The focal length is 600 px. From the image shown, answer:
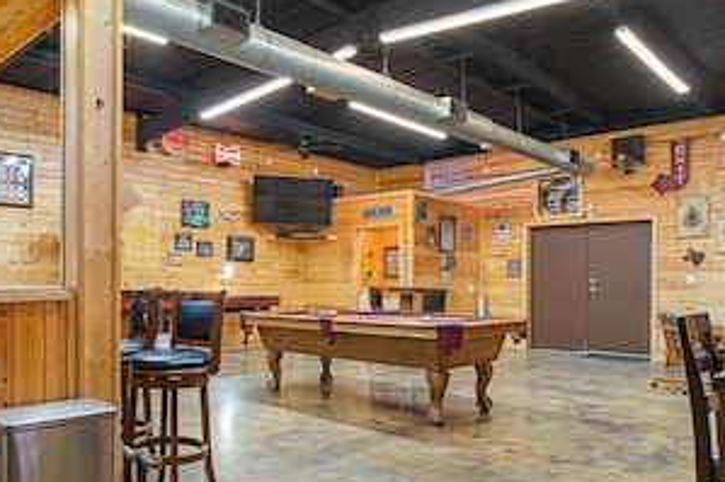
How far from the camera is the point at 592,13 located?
6.22 m

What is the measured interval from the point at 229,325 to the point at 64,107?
24.4ft

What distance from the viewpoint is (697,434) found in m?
1.96

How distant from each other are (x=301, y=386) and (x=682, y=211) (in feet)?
20.8

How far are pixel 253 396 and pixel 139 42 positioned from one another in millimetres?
3979

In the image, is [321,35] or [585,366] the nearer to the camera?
[321,35]

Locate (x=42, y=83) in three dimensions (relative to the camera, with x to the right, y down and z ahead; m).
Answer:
(-4.04, -1.96, 7.07)

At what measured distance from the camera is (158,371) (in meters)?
2.85

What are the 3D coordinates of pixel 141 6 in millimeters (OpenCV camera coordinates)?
(-1558, -1620, 4046)

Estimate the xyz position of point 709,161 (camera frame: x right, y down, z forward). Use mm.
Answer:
(4732, -1075, 9258)

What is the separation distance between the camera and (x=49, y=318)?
86.8 inches

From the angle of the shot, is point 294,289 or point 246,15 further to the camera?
point 294,289

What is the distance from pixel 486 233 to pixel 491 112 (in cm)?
315

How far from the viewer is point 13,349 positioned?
2083 millimetres

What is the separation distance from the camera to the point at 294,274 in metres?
10.8

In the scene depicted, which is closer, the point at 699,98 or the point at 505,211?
the point at 699,98

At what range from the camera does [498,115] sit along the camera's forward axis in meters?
9.77

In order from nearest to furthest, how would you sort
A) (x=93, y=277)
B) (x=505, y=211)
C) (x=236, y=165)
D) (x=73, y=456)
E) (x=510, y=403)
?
1. (x=73, y=456)
2. (x=93, y=277)
3. (x=510, y=403)
4. (x=236, y=165)
5. (x=505, y=211)

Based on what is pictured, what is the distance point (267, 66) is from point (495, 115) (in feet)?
17.9

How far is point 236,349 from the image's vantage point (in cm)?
932

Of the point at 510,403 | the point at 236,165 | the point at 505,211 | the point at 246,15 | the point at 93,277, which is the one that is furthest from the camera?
the point at 505,211

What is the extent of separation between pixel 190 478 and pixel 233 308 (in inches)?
214

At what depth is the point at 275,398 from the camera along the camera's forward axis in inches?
221
